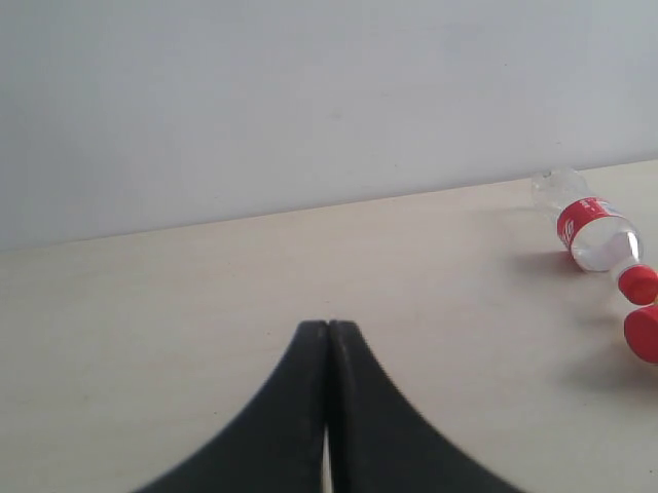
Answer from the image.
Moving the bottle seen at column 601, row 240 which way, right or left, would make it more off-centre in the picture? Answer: Right
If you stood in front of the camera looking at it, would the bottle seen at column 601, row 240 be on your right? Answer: No
